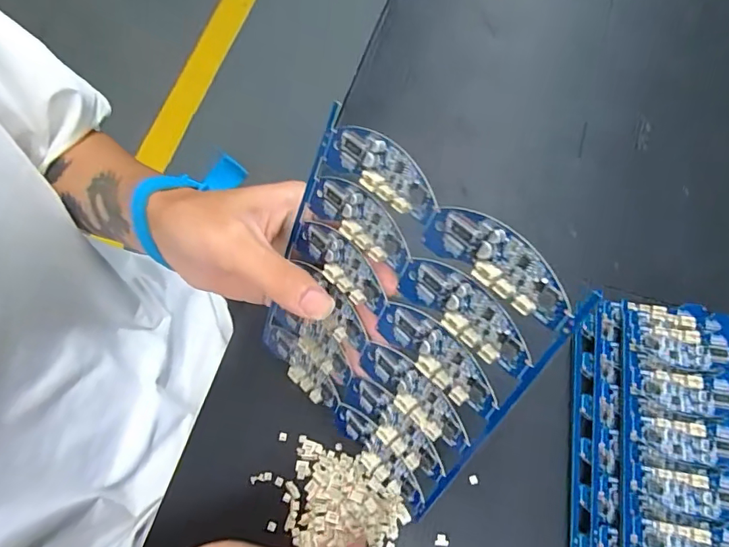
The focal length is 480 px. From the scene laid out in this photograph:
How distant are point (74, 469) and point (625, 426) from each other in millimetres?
404

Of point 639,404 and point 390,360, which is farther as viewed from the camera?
point 639,404

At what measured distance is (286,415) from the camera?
32.4 cm

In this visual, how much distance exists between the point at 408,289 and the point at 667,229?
247 mm

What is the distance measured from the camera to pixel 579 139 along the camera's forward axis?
374mm

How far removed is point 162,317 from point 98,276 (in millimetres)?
98

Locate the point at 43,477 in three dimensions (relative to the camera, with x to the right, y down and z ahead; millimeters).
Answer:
(-236, 151, 370)

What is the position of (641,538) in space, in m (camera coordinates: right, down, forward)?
(0.147, 0.140, 0.249)

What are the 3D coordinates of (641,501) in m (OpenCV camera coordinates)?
(0.153, 0.125, 0.260)

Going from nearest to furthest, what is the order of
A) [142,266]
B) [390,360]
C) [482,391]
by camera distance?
1. [482,391]
2. [390,360]
3. [142,266]

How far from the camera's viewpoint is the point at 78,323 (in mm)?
390

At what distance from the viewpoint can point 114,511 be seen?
0.42 metres

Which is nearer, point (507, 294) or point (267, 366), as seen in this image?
point (507, 294)

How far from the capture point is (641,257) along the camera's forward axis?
336 millimetres

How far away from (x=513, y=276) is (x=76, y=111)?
1.059 ft

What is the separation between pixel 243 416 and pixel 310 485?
2.49 inches

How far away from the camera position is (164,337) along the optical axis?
0.47m

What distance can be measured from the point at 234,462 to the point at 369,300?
6.48 inches

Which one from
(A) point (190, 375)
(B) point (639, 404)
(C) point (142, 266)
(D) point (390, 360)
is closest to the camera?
(D) point (390, 360)

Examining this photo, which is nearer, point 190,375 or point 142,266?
point 190,375

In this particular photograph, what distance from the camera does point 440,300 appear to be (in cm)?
19.9

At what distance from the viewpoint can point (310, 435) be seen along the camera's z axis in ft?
1.04

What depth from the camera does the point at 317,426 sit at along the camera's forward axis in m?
0.32
